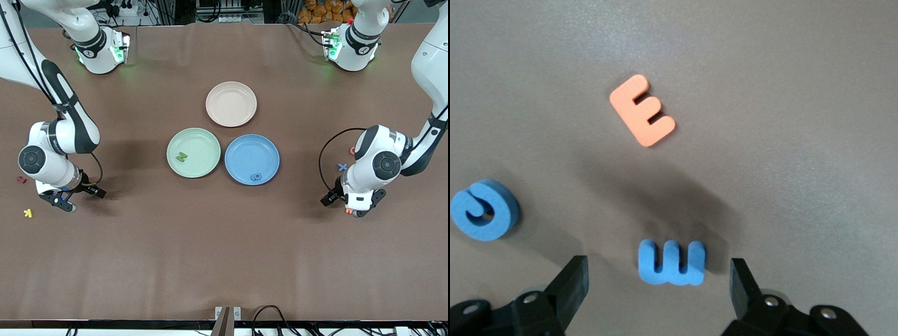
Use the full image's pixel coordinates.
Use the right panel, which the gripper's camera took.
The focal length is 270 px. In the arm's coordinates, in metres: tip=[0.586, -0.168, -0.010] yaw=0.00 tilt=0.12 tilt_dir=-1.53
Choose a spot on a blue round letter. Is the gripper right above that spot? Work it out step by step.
Blue round letter: pixel (484, 210)
Where the gripper would land: (659, 273)
Gap right in the picture ≈ -0.092 m
Gap up in the picture ≈ 0.046 m
Picture right, in the arm's axes = (cos(yaw), sin(yaw)) = (cos(0.00), sin(0.00)) = (1.000, 0.000)
Picture up, in the arm's axes = (-sin(yaw), cos(yaw)) = (0.000, 1.000)
Move = gap right × picture right + gap up × picture up = -0.092 × (1.000, 0.000) + 0.046 × (0.000, 1.000) = (-0.092, 0.046) m
Goal = tip + move = (0.586, -0.168) + (-0.092, 0.046) = (0.494, -0.122) m
Distance to move = √((-0.092)² + 0.046²) = 0.103 m
Lined up (within 0.02 m)? 0.103 ≥ 0.02, so no
